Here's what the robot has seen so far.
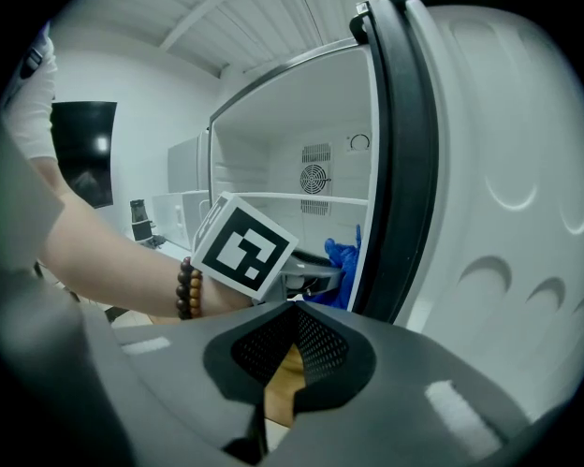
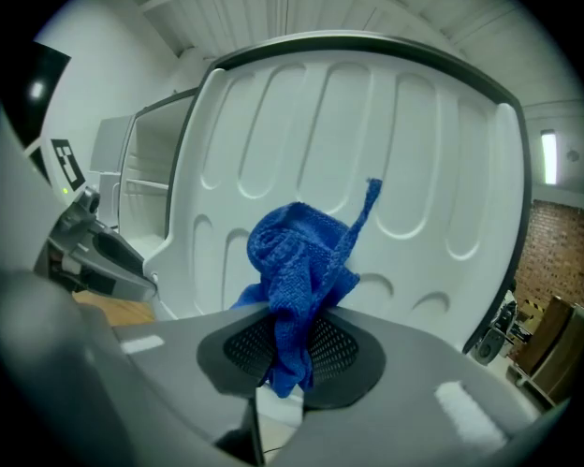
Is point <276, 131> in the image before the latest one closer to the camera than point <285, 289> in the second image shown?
no
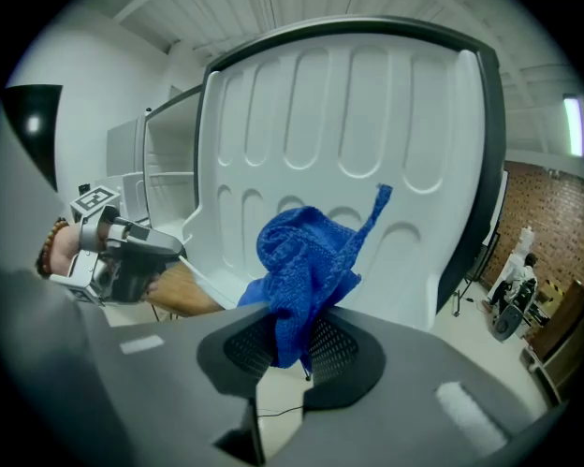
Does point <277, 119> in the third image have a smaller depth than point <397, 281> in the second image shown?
no
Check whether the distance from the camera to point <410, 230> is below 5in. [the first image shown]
yes
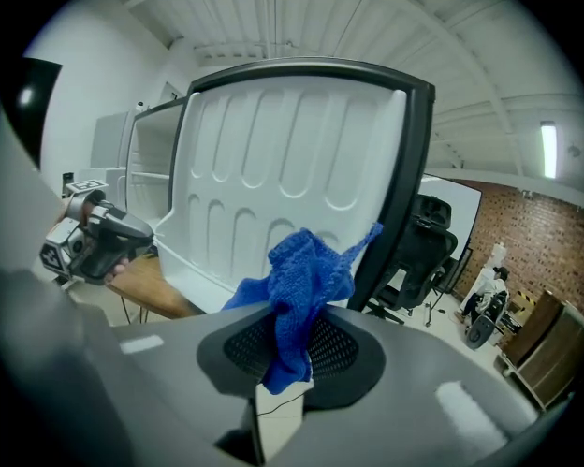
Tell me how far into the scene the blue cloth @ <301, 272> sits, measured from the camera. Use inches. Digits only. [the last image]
3.4
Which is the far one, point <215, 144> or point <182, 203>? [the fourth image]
point <182, 203>
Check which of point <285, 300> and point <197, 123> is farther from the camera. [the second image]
point <197, 123>
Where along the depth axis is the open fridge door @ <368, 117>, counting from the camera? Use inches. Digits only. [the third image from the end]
3.1
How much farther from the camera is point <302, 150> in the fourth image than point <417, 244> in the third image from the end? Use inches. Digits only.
2.6
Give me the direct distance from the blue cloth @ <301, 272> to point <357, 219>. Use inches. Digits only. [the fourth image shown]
3.6
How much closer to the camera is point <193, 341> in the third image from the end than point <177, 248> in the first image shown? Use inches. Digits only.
21.4
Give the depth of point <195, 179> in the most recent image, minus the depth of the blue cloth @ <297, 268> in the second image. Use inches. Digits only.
5.0
